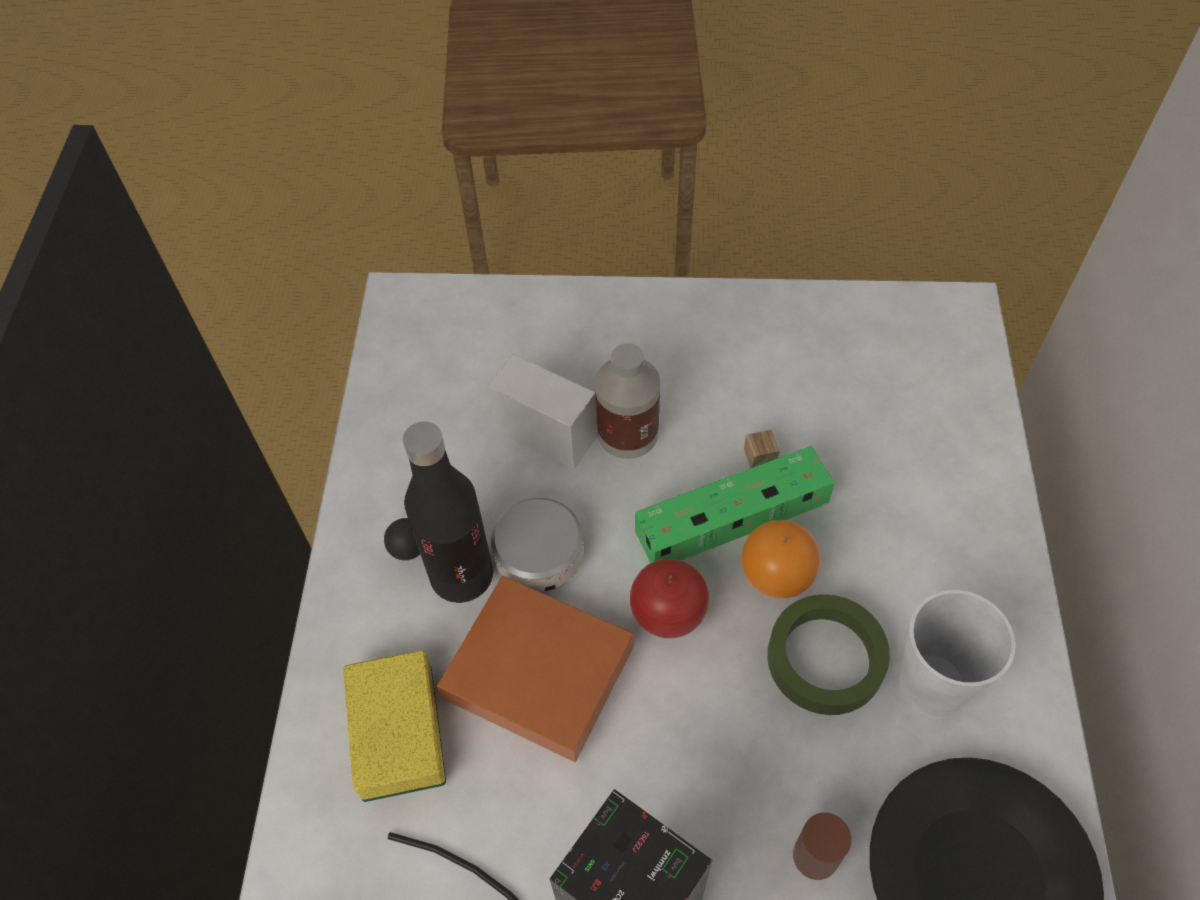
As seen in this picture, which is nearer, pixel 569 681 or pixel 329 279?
pixel 569 681

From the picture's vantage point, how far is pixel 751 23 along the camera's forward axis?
2.697 metres

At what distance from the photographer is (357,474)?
1107 mm

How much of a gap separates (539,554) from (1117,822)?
622mm

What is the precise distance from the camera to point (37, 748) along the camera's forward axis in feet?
3.377

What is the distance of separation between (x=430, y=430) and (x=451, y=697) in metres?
0.252

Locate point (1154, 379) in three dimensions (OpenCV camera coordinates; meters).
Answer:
(0.510, -0.065, 1.027)

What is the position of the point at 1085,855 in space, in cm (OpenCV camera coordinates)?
(38.2, 31.9, 87.8)

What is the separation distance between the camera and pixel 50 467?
3.413 feet

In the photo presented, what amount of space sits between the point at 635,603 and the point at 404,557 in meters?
0.222

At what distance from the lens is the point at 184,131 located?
8.327ft

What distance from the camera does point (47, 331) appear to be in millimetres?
1030

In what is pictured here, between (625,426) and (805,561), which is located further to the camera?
(625,426)

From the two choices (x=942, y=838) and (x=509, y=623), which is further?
(x=509, y=623)

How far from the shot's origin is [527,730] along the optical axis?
934 millimetres

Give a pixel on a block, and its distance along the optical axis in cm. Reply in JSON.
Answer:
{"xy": [760, 448], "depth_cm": 108.1}

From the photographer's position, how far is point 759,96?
2.554m

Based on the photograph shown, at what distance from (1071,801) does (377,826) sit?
1.877 ft

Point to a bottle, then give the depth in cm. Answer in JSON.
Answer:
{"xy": [445, 518], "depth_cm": 90.6}
